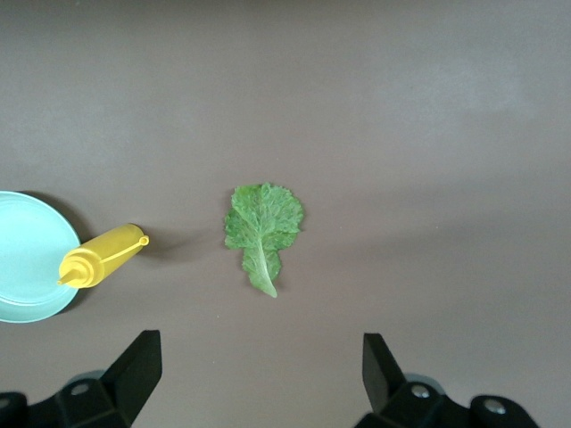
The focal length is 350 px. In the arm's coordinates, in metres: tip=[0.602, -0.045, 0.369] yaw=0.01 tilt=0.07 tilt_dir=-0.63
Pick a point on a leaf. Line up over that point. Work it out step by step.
Leaf: at (262, 220)
Spot straight below the gripper: (265, 218)
Offset right in the image ≈ -0.003 m
Offset up in the image ≈ -0.002 m
Image right, in the arm's axes = (cos(yaw), sin(yaw)) = (cos(0.01), sin(0.01)) = (1.000, 0.010)
Image up, in the arm's axes = (-sin(yaw), cos(yaw)) = (-0.010, 1.000)
Move = offset right · image right + offset up · image up = -0.003 · (1.000, 0.010) + (-0.002) · (-0.010, 1.000) = (-0.003, -0.002) m
Goal = tip + move = (0.602, -0.045) + (-0.003, -0.002) = (0.599, -0.047) m
Distance to move = √((-0.003)² + (-0.002)²) = 0.004 m
Lined up before the move (within 0.02 m)? 0.004 < 0.02, so yes
